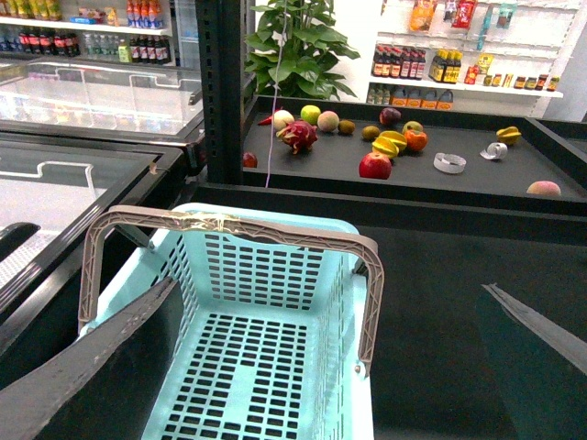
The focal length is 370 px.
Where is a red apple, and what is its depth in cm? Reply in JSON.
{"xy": [376, 164], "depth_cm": 110.2}
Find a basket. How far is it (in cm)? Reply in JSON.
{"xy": [273, 355], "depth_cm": 58.8}
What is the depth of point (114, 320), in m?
0.080
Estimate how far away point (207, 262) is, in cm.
62.2
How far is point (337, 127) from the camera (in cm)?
152.1
